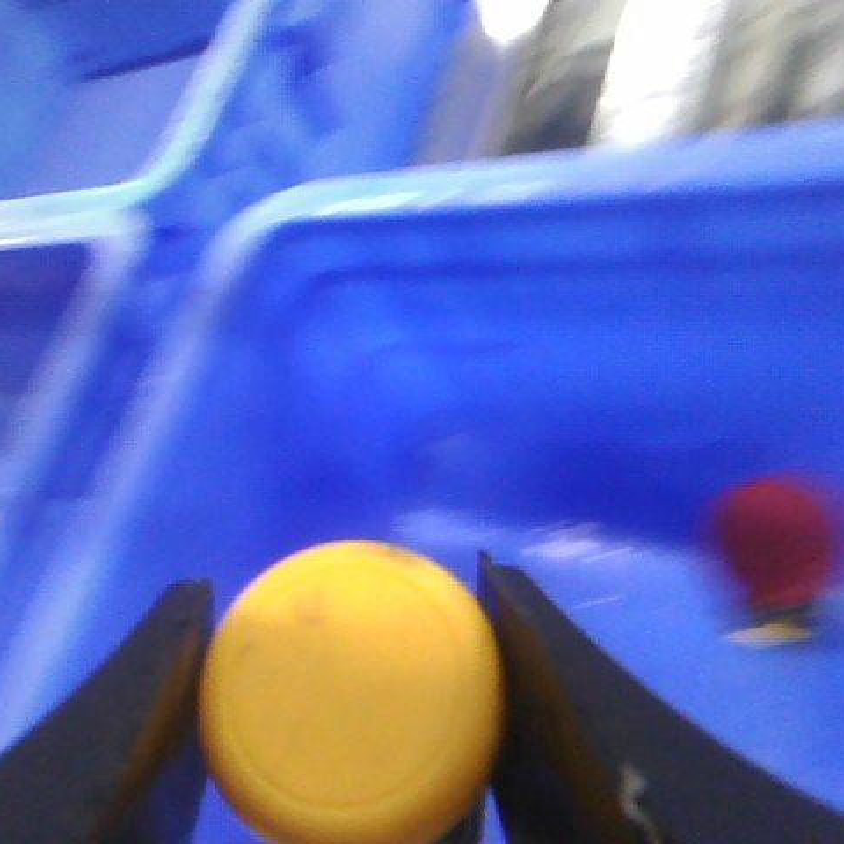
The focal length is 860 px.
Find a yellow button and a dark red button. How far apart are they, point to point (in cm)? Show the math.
Yellow button: pixel (350, 690), depth ~ 9.2 cm
Dark red button: pixel (772, 538), depth ~ 28.1 cm
Gap across the image ~ 13.9 cm
Depth gap = 28.1 - 9.2 = 18.9 cm
Total distance = sqrt(gap across the image**2 + depth gap**2) = sqrt(13.9**2 + 18.9**2) = 23.5 cm
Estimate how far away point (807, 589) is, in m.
0.277
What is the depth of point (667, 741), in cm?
7.5
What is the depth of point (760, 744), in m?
0.271
